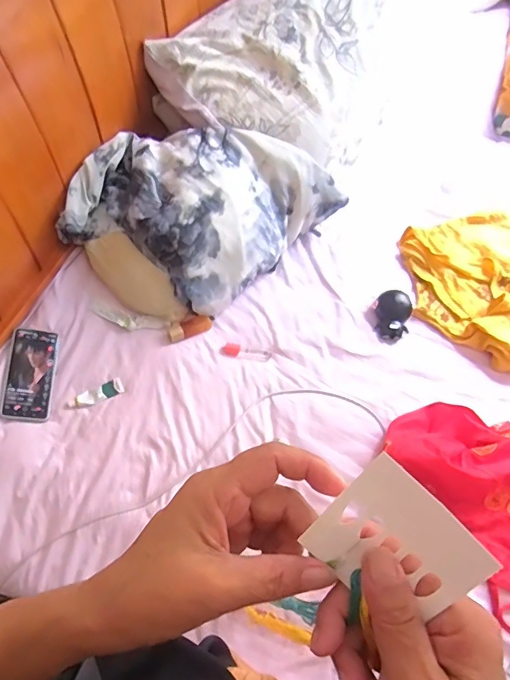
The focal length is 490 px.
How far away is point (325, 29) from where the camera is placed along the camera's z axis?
1068mm

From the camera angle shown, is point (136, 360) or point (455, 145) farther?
point (455, 145)

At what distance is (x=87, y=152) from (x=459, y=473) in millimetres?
805

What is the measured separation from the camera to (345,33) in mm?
1076

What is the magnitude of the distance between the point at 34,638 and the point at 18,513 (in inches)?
23.27

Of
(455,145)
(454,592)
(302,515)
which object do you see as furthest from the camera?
(455,145)

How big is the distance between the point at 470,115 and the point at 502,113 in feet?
0.264

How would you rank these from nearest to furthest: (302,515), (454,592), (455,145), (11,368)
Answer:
1. (454,592)
2. (302,515)
3. (11,368)
4. (455,145)

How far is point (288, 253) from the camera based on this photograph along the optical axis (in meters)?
1.006

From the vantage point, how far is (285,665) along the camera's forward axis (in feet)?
2.230

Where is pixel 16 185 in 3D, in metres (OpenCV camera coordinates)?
(-0.378, -0.237, 0.783)

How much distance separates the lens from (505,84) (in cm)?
125.6

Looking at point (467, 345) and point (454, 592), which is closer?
point (454, 592)

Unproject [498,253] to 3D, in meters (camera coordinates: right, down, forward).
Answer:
(0.474, -0.158, 1.041)

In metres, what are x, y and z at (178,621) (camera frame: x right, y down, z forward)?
(-0.035, 0.129, 0.205)

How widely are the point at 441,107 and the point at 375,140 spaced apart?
0.660 ft

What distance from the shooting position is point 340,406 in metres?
0.847

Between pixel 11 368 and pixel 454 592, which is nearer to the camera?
pixel 454 592

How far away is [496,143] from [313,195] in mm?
531

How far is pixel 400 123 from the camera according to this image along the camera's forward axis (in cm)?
111.1

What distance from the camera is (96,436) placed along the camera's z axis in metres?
0.791

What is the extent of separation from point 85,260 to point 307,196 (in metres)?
0.429

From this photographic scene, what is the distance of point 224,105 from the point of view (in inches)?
38.13
